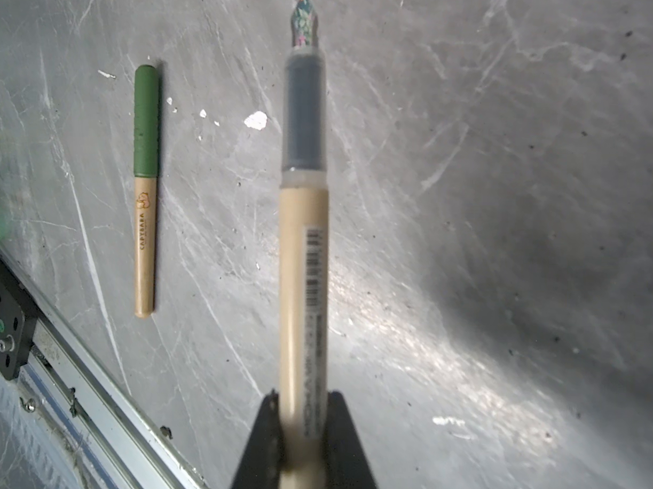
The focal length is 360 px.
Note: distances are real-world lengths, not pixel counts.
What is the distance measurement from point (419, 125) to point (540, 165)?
1.68 inches

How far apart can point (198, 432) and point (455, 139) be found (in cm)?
20.1

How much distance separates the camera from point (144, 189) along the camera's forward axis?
0.196 metres

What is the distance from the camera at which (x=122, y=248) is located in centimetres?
22.6

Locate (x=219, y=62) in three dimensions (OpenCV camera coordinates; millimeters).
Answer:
(-55, -89, 175)

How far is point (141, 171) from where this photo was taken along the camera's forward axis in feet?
0.632

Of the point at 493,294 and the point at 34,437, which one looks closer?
the point at 493,294

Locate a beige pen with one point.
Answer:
(302, 241)

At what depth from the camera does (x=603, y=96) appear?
116 mm

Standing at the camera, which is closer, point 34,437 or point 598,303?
point 598,303

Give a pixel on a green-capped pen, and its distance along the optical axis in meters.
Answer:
(146,186), 0.196 meters

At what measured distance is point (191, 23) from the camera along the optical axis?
18.0cm

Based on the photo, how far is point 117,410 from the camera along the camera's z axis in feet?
0.804

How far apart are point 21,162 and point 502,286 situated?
34.9cm

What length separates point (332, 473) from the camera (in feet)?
0.242

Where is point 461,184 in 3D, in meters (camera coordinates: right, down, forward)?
(0.050, -0.022, 0.137)

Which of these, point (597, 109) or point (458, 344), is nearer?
point (597, 109)

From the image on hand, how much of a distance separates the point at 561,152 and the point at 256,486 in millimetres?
126

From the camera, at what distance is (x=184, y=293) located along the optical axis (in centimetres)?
20.6
